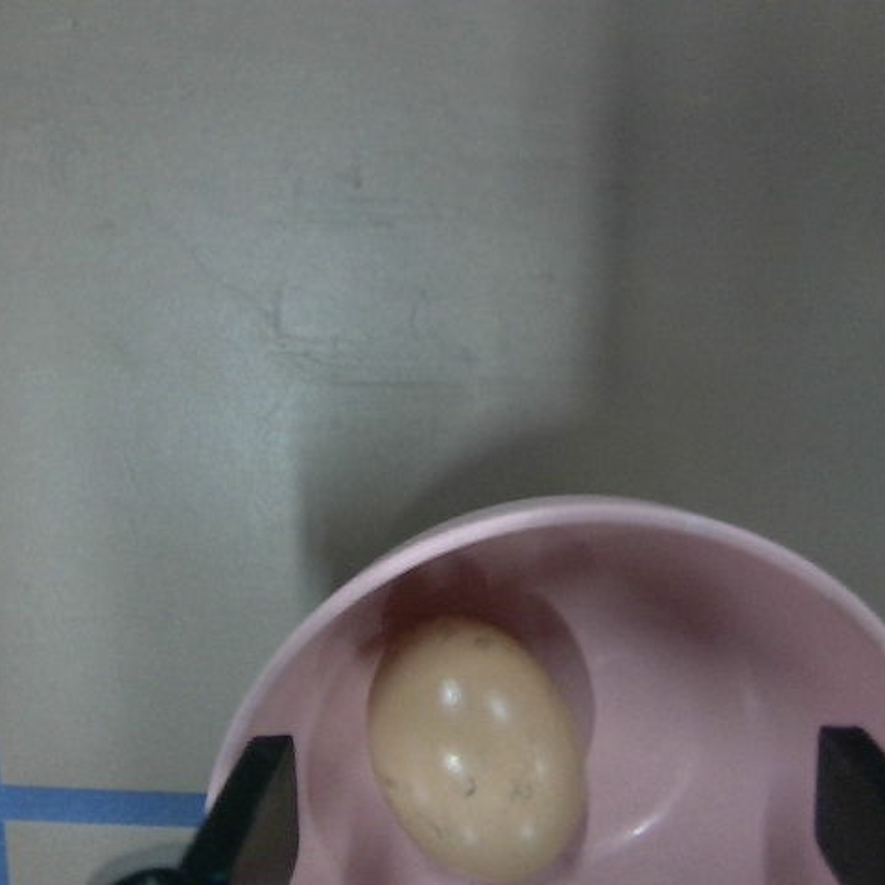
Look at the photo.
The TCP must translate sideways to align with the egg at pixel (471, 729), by 0.6 in left.
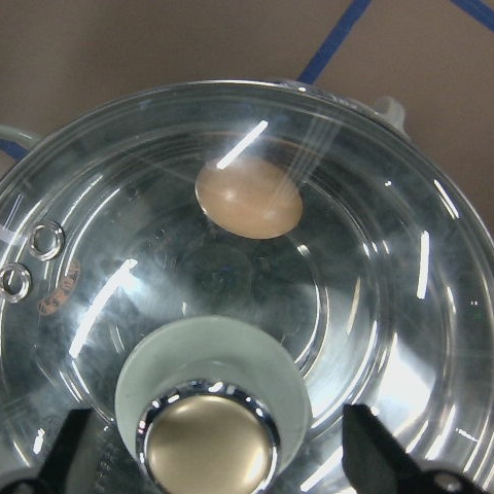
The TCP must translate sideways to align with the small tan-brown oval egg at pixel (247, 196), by 0.7 in right.
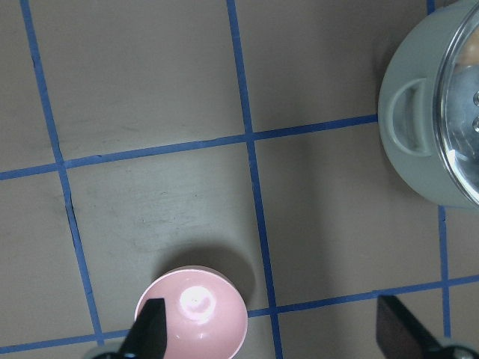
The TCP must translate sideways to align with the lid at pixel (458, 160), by 7.3 in right.
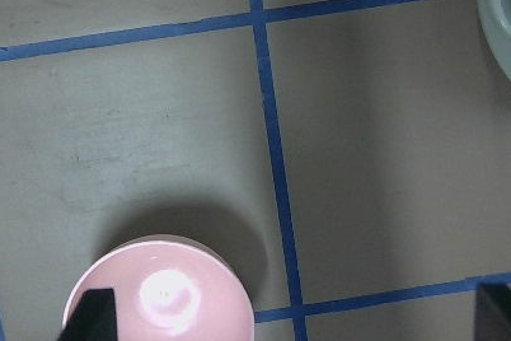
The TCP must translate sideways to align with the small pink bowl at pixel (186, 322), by 2.3 in left.
